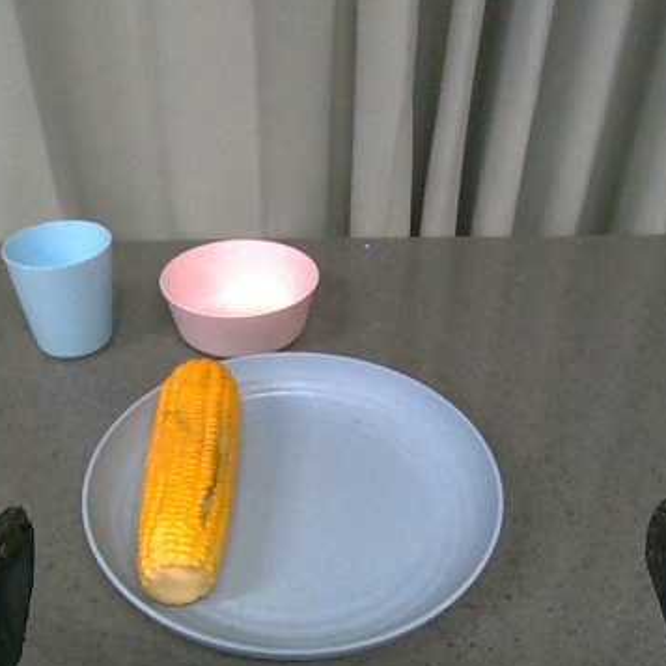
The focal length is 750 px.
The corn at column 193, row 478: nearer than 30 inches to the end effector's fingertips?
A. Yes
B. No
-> A
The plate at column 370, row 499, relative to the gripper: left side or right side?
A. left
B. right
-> B
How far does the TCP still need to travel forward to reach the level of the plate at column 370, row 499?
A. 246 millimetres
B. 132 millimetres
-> A
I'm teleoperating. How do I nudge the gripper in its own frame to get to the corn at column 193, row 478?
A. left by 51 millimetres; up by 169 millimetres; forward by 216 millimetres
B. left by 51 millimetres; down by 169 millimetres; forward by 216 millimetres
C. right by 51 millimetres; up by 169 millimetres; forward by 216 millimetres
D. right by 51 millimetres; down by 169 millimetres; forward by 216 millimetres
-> B
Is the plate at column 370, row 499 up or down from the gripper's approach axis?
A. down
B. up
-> A
